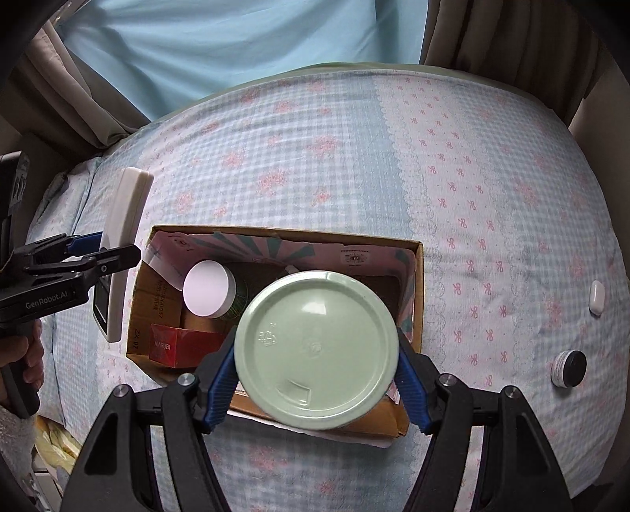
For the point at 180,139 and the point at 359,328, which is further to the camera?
the point at 180,139

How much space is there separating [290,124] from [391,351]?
44.4cm

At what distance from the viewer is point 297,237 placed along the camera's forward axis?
22.2cm

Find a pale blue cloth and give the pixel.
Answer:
(244, 43)

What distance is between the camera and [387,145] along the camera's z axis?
0.346m

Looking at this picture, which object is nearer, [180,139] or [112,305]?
[112,305]

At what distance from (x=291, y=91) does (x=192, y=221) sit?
35.9 centimetres

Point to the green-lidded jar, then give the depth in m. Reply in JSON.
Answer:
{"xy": [315, 350], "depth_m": 0.093}

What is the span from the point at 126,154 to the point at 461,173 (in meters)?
0.851

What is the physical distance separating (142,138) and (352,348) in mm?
803

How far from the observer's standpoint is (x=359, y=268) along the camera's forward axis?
10.34 inches

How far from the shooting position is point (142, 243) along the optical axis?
0.386 m

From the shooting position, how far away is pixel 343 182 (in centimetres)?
33.7

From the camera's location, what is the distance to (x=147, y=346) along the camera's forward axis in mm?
248

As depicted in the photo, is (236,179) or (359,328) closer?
(359,328)

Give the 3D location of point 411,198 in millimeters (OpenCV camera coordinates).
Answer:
(135, -101, 312)

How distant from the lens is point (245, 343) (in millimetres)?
93

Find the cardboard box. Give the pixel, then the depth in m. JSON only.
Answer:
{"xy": [417, 299], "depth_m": 0.182}

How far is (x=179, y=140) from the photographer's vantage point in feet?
1.516

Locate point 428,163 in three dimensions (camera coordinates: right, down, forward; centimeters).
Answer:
(17.6, -16.6, 32.3)

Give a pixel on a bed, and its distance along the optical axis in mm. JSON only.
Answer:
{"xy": [393, 166], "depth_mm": 332}
